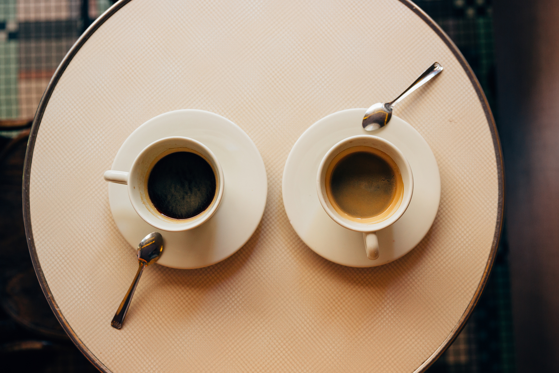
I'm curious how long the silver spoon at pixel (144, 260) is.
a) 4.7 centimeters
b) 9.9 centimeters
b
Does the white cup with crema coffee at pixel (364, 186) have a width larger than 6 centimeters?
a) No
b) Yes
b
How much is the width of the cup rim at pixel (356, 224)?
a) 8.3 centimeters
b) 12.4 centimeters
a
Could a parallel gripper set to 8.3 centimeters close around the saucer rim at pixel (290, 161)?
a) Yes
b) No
b
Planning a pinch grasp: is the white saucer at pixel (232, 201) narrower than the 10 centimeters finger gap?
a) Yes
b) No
b
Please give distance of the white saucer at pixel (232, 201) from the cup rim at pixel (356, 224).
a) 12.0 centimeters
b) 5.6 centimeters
a
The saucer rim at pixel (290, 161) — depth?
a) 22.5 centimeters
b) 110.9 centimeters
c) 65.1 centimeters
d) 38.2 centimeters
d
